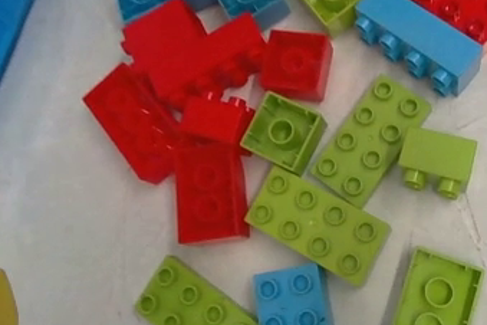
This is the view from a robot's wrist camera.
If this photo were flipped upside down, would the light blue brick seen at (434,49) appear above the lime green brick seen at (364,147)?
no
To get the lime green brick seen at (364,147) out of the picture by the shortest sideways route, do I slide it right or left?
right
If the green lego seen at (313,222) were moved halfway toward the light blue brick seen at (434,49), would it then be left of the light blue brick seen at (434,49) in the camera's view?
yes
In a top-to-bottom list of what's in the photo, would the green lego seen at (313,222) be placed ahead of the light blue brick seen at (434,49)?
no
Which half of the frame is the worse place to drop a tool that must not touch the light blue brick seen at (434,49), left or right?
right
